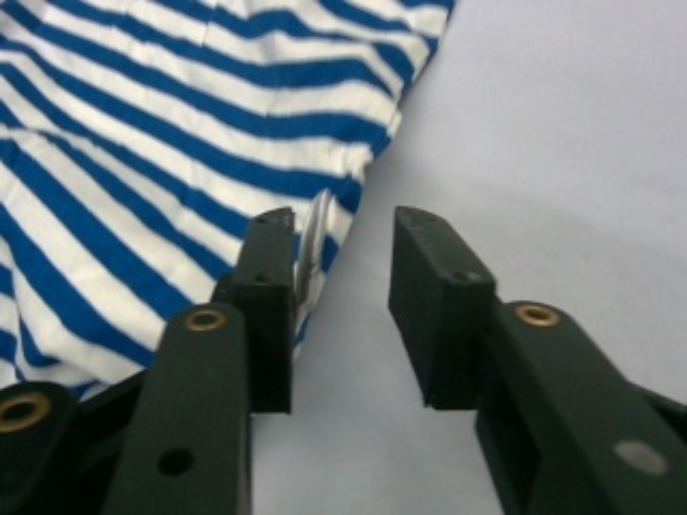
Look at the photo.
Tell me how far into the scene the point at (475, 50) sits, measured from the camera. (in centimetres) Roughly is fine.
I'd say 16 centimetres.
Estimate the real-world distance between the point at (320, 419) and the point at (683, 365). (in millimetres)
roughly 92 millimetres
